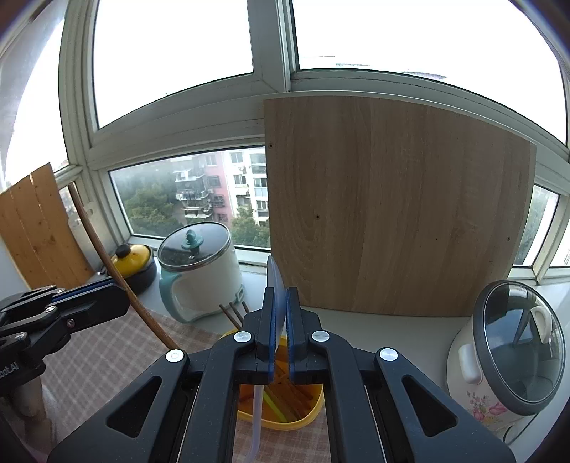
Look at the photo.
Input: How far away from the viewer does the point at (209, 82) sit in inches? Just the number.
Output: 13.8
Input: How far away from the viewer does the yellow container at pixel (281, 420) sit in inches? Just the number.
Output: 9.6
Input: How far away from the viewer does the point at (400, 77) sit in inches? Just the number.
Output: 11.1
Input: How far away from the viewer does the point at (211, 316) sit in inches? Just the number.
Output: 17.9
